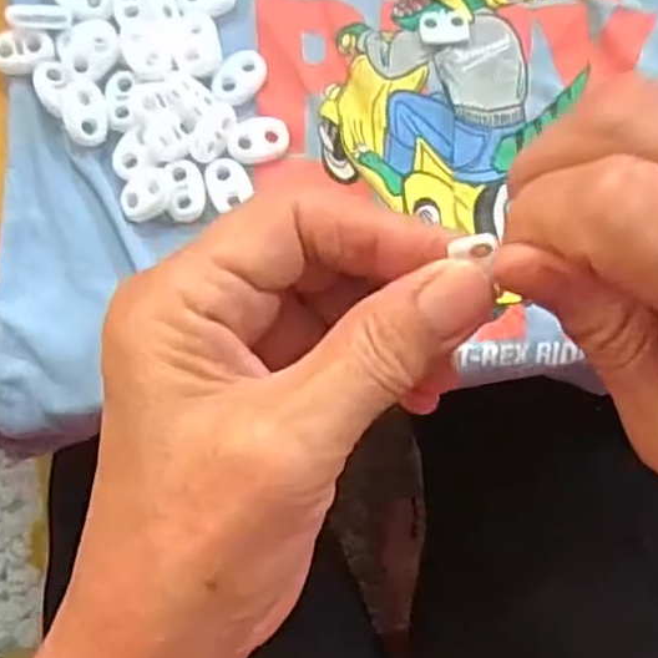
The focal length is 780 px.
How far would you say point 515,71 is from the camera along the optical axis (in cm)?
29.7

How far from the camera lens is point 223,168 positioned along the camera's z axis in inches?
11.26

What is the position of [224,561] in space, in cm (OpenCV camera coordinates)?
(-2.2, 4.8, 16.2)

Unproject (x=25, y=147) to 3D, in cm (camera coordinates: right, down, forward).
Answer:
(-11.0, -6.5, 28.8)

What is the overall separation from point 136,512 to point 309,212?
0.077 metres

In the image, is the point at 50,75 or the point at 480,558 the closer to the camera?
the point at 50,75

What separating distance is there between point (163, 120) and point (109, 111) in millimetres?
21

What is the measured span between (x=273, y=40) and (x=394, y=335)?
16.7 cm

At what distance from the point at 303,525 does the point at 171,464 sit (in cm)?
3.1

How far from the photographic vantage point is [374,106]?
294 millimetres

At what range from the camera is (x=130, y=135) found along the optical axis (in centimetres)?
28.6

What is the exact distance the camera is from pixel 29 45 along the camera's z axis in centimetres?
28.9

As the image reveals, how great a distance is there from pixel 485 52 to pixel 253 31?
0.088 m

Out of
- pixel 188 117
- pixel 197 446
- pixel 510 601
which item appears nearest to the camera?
pixel 197 446

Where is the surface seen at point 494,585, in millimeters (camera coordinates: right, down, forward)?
(86, 133, 401)

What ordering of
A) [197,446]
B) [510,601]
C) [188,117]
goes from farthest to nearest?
[510,601]
[188,117]
[197,446]

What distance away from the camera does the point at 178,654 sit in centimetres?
16.8

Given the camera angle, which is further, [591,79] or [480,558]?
[480,558]

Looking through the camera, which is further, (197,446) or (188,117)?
(188,117)

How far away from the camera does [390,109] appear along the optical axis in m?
0.294

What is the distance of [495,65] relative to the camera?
29.8cm

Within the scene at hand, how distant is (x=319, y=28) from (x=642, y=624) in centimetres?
31.5

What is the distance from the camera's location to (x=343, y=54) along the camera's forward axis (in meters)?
0.297
